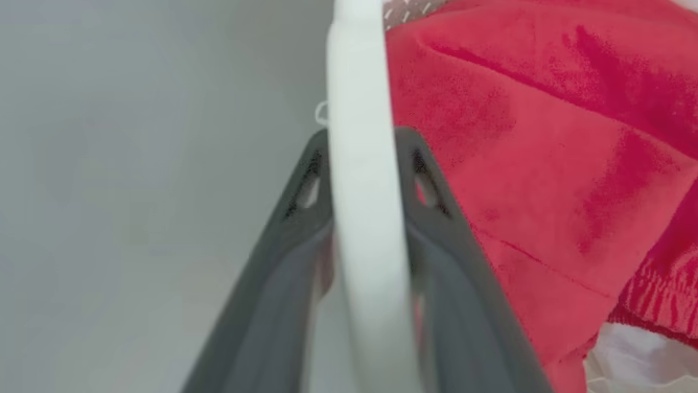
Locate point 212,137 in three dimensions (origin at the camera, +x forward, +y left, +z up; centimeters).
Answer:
(22.9, 6.2, 2.7)

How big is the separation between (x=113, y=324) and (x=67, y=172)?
0.070 meters

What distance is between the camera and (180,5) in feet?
0.723

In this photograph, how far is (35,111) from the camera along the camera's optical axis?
22.0cm

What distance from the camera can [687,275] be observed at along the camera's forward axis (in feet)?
0.539

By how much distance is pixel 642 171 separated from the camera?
0.146m

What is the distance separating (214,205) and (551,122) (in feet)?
0.495

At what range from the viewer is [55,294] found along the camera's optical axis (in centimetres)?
22.8

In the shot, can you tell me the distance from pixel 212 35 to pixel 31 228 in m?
0.116

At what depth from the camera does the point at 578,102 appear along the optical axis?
0.505 ft

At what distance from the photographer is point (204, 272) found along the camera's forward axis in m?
0.237

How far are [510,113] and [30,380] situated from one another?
0.229 m

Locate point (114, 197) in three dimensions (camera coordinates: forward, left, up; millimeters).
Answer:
(226, 103, 0)

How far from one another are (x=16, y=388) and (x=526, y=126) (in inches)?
9.33

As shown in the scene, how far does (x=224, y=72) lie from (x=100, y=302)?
0.377 ft

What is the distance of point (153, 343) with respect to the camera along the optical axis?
0.238m

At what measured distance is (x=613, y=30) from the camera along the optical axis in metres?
0.145

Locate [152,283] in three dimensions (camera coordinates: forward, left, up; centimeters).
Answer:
(23.4, 8.7, -3.8)
